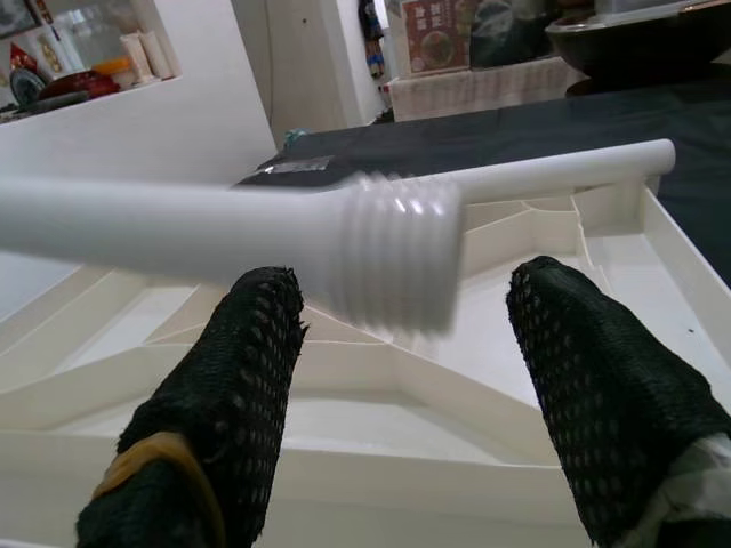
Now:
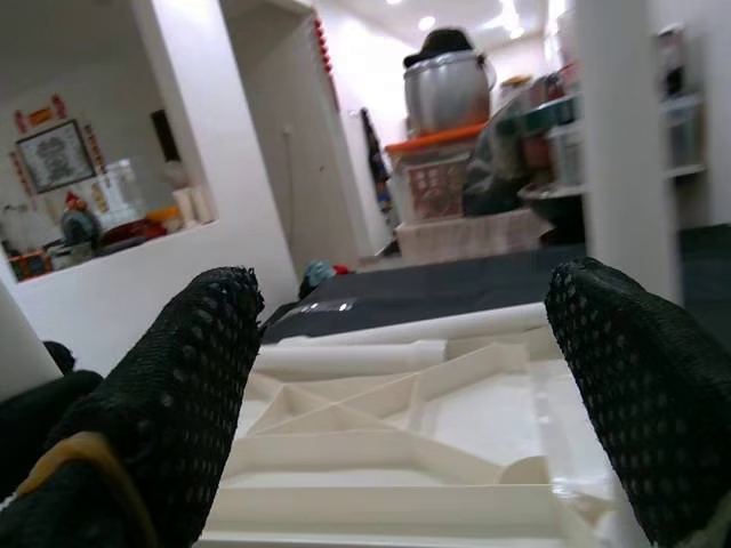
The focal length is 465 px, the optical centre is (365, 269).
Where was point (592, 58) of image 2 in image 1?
out of view
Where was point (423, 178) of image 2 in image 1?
[423, 16]
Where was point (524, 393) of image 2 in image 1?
hidden
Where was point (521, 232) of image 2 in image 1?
[540, 88]
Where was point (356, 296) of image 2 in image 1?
[334, 154]
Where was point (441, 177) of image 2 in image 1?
[446, 14]
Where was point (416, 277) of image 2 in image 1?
[413, 135]
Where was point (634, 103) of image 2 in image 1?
out of view
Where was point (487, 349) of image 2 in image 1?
[518, 217]
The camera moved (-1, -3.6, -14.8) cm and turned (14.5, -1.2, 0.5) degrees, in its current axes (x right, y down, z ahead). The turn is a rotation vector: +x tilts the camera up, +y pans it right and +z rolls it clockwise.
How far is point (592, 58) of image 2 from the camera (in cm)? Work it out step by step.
In image 1: out of view, so can't triangulate
Depth ~ 15.0 cm
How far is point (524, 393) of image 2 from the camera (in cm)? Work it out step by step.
In image 1: hidden, so can't triangulate
Depth ~ 41.6 cm
